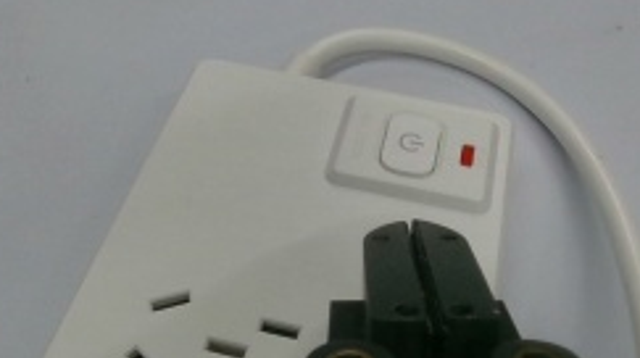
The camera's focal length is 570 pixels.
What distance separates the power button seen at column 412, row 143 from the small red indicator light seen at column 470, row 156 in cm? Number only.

1.4

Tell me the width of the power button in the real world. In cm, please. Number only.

1.2

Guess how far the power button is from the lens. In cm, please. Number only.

13.8

